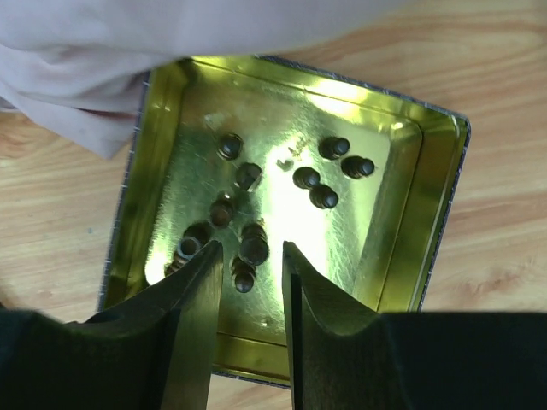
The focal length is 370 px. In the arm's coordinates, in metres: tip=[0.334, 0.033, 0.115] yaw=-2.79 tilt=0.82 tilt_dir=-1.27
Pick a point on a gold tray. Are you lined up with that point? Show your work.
Gold tray: at (263, 98)
Going straight down, the gripper lands at: (250, 234)
Offset right in the image ≈ 0.009 m
Offset up in the image ≈ 0.082 m
Image right, in the arm's axes = (cos(yaw), sin(yaw)) = (cos(-2.79), sin(-2.79)) = (-0.939, -0.344)
Image up, in the arm's axes = (-sin(yaw), cos(yaw)) = (0.344, -0.939)
Move = offset right × image right + offset up × image up = 0.009 × (-0.939, -0.344) + 0.082 × (0.344, -0.939) = (0.020, -0.080) m
Goal = tip + move = (0.334, 0.033) + (0.020, -0.080) = (0.354, -0.047) m
Distance to move = √(0.020² + (-0.080)²) = 0.082 m
Lined up (within 0.02 m)? 0.082 ≥ 0.02, so no
